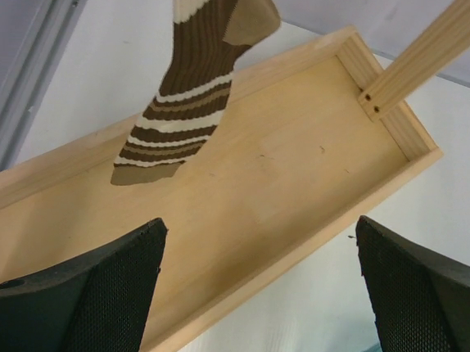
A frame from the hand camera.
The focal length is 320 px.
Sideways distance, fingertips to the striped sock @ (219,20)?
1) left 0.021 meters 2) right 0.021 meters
1
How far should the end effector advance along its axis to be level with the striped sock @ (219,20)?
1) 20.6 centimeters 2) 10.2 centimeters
2
